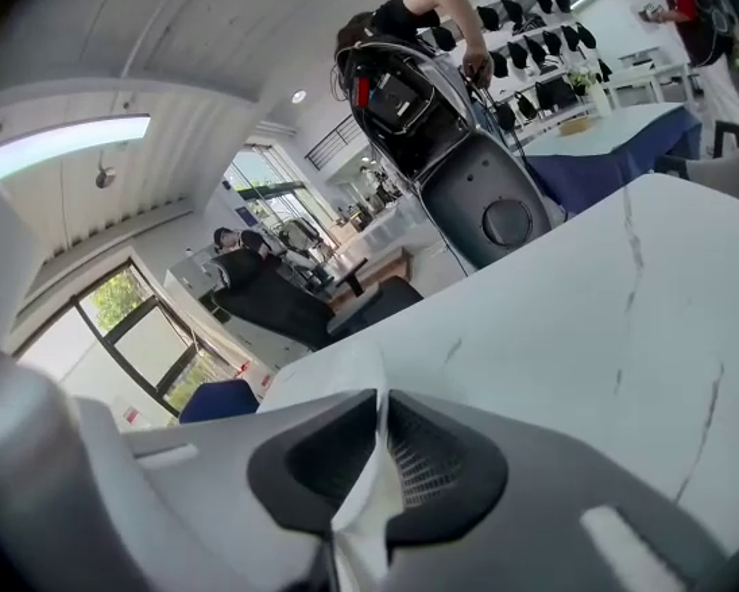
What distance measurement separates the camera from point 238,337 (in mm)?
2158

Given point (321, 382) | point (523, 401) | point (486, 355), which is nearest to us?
point (523, 401)

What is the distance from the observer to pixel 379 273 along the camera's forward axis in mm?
2443

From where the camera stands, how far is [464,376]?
13.7 centimetres

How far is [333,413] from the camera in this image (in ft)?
0.25

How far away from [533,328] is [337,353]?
0.821ft

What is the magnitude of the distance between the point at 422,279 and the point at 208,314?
237.1 centimetres

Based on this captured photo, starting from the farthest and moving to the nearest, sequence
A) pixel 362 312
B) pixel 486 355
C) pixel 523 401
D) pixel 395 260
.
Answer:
pixel 395 260, pixel 362 312, pixel 486 355, pixel 523 401

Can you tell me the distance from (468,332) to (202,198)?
12.959ft

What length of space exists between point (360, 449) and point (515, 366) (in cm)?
11.0

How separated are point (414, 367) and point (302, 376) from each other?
0.707ft

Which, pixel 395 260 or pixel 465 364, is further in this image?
pixel 395 260

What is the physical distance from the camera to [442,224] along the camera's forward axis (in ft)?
2.01

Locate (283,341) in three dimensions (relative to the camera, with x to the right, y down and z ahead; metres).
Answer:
(-1.154, 0.616, 2.625)

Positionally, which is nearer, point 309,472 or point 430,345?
point 309,472

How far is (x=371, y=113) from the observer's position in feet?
1.61

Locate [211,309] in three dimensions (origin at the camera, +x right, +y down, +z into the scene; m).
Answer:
(-1.822, 0.160, 2.043)

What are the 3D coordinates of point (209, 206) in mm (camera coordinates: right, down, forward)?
(-2787, -1512, 2890)

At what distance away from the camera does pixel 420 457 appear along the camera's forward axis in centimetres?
7.1

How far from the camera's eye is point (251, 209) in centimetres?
364.8

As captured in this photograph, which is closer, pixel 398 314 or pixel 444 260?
pixel 398 314

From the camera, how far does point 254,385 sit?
7.034ft

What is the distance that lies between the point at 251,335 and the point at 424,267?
2179mm
